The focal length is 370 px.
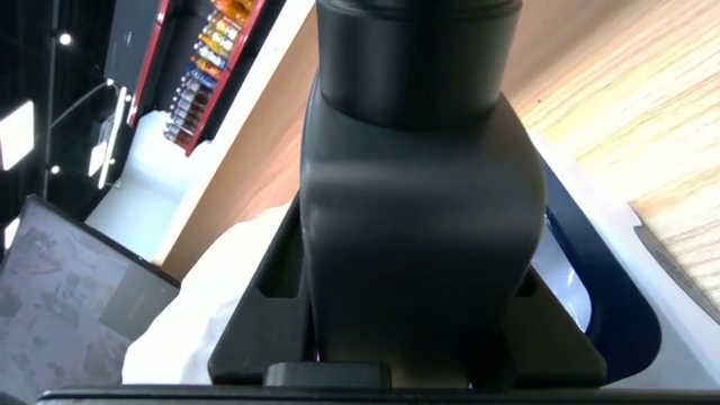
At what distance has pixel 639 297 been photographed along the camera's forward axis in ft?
0.291

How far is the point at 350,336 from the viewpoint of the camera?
7.2cm

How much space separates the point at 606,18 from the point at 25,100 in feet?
16.868

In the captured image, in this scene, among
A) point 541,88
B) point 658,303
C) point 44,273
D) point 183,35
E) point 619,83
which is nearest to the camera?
point 658,303

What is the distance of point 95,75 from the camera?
14.291 feet

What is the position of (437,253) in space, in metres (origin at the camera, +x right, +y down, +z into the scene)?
(0.012, 0.008, 0.057)

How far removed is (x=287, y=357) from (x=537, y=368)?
0.046 meters

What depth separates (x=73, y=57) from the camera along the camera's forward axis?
398.7cm

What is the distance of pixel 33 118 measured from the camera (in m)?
3.982

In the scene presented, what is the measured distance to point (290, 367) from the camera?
0.208 ft

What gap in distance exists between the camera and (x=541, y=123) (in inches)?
9.49

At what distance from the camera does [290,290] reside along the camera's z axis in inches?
3.41

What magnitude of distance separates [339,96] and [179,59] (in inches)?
94.57

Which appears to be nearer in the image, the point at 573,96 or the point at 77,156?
the point at 573,96

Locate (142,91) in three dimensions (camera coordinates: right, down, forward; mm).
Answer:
(-1282, -657, 2163)

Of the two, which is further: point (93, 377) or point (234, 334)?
point (93, 377)

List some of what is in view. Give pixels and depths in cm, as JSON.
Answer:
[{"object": "scanner", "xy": [585, 281], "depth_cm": 10.1}, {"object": "dark bottle", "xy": [416, 225], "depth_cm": 5.5}]

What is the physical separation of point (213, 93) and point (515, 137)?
230.1cm
